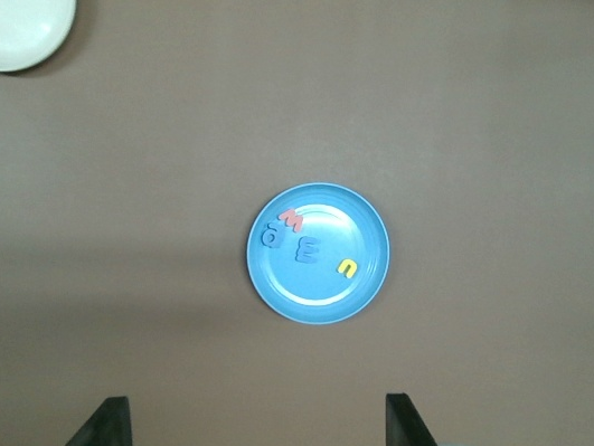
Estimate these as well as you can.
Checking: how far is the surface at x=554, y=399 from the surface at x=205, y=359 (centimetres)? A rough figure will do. 53 cm
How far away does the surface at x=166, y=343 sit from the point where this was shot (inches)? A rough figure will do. 24 in
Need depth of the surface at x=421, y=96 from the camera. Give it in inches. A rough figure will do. 24 in
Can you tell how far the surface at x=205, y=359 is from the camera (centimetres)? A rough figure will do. 61 cm
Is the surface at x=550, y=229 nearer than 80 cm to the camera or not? yes
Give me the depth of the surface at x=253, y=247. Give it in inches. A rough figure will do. 23 in
